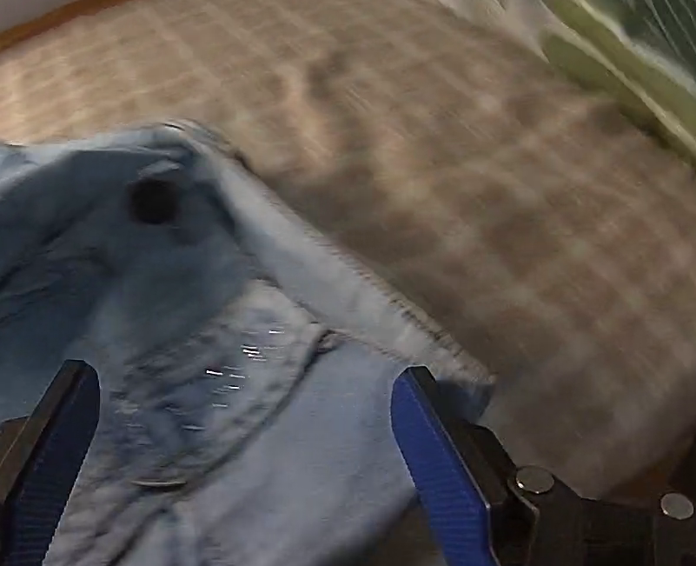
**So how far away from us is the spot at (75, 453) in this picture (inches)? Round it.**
4 inches

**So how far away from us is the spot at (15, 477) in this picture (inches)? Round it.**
3 inches

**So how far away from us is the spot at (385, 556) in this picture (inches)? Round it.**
7 inches

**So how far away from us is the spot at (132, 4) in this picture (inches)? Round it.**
19 inches

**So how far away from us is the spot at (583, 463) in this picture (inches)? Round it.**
8 inches

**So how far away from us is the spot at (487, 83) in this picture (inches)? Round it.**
14 inches

